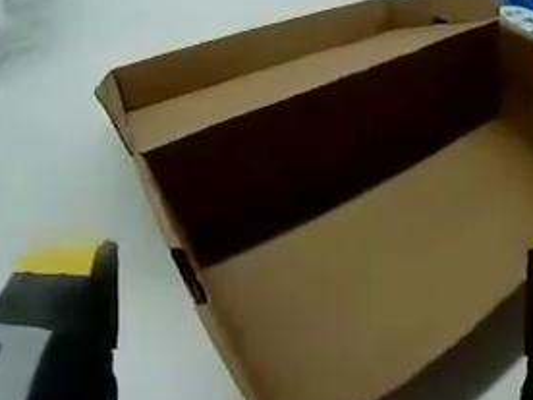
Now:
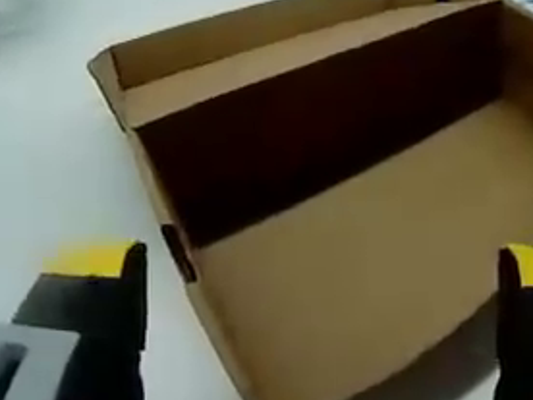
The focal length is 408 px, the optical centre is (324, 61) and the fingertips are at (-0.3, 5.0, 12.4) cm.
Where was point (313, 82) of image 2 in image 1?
[317, 105]
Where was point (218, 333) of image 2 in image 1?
[230, 353]
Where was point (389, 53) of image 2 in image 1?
[389, 76]
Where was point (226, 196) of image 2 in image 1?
[234, 218]
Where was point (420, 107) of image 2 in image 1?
[419, 128]
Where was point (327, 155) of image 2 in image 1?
[330, 176]
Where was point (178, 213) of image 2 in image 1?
[187, 237]
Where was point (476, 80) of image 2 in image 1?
[473, 101]
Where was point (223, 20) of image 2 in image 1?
[225, 43]
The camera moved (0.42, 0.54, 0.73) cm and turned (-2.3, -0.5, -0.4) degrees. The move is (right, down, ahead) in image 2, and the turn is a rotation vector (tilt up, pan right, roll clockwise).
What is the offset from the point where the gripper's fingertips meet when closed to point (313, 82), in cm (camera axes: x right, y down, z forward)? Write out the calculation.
Match in image 1: (317, 105)
Lens distortion: small
With the camera's turn undone = (317, 105) rotated by (2.3, 0.5, 0.4) degrees = (320, 88)
Shift in x = 320 − 313 = 7 px, too small to triangulate
Depth by eye ≈ 23.8 cm
Right of the camera = (x − centre x) × depth / focal length = (313 − 324) × 23.8 / 408 = -0.6 cm
Down from the camera = (y − centre y) × depth / focal length = (82 − 61) × 23.8 / 408 = 1.2 cm
Offset = (right, down, depth) − fingertips = (-0.6, 1.2, 23.8) − (-0.3, 5.0, 12.4) = (-0.3, -3.8, 11.4) cm
Between the fingers? no
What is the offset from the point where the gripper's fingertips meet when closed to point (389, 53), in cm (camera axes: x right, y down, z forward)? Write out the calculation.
Match in image 1: (389, 76)
Lens distortion: small
With the camera's turn undone = (389, 76) rotated by (2.3, 0.5, 0.4) degrees = (393, 60)
Shift in y = 60 − 53 = 7 px, too small to triangulate
Depth by eye ≈ 26.3 cm
Right of the camera = (x − centre x) × depth / focal length = (389 − 324) × 26.3 / 408 = 4.2 cm
Down from the camera = (y − centre y) × depth / focal length = (53 − 61) × 26.3 / 408 = -0.5 cm
Offset = (right, down, depth) − fingertips = (4.2, -0.5, 26.3) − (-0.3, 5.0, 12.4) = (4.5, -5.5, 13.9) cm
Between the fingers? no
